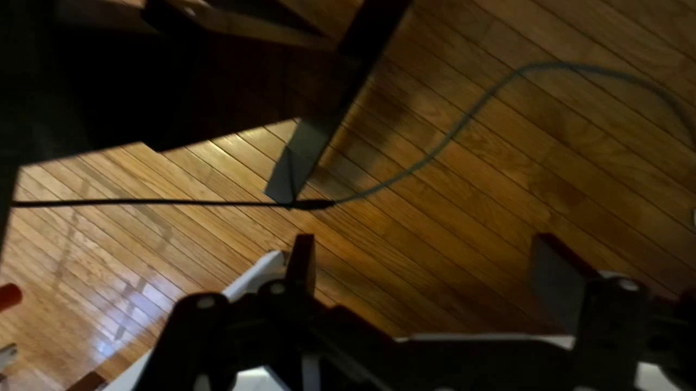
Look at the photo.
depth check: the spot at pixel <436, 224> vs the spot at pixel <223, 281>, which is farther Probably the spot at pixel <223, 281>.
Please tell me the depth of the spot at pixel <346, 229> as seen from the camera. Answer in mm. It's 977 mm away.
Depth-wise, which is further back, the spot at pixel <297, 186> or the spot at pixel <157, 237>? That's the spot at pixel <157, 237>.
